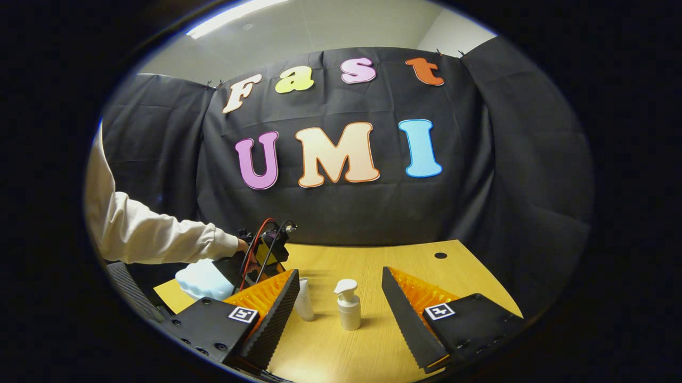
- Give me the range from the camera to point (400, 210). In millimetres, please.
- I'd say 704 mm.
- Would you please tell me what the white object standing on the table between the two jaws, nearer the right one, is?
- It is a white pump bottle.
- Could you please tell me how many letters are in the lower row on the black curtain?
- There are three letters in the lower row.
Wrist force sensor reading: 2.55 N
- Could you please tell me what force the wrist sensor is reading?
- 2.55 N
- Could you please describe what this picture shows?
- A fisheye view shows a gripper's two orange-and-black jaws over a wooden table with white containers on it, while a person's arm reaches in from the left and colourful letters hang on a black curtain behind.
